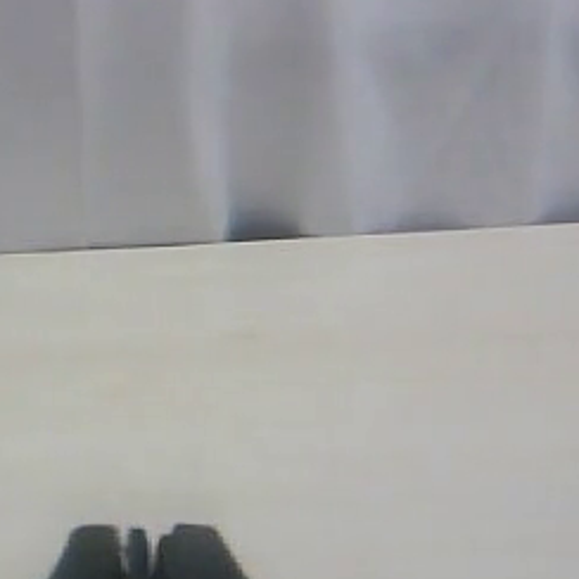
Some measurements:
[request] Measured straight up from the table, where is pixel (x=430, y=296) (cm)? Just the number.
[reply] 0.0
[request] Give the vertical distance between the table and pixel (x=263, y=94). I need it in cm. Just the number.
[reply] 8.8
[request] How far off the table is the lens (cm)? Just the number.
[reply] 28.0
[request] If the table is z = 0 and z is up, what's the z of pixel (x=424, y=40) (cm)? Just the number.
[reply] 11.1
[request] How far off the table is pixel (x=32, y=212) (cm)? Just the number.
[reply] 2.9
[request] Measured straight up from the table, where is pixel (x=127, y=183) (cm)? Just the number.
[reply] 4.4
